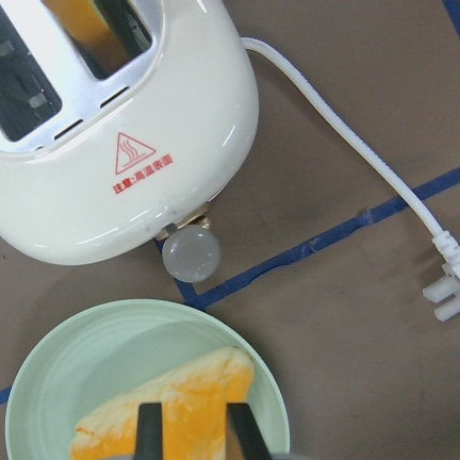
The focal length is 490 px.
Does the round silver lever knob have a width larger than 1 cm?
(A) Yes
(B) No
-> A
